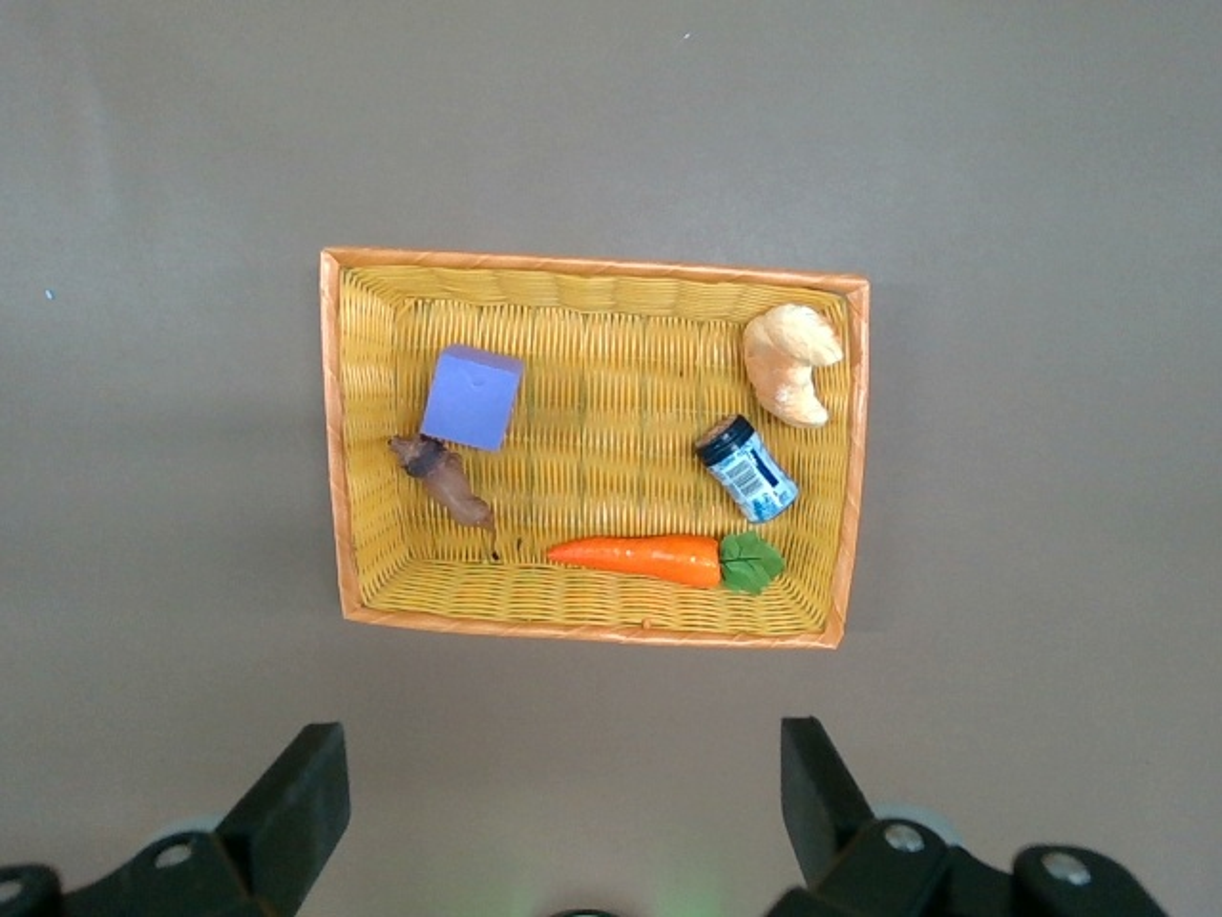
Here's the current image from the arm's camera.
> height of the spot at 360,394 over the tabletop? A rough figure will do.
About 5 cm
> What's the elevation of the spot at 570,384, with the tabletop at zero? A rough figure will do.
About 0 cm
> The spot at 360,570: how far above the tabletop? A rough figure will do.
About 6 cm
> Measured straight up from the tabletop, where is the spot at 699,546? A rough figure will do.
About 2 cm
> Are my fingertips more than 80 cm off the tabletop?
No
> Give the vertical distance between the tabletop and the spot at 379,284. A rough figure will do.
About 4 cm
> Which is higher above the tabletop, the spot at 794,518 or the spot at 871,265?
The spot at 794,518
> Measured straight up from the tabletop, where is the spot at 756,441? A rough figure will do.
About 4 cm
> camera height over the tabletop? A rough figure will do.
About 60 cm
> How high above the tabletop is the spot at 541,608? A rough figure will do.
About 4 cm
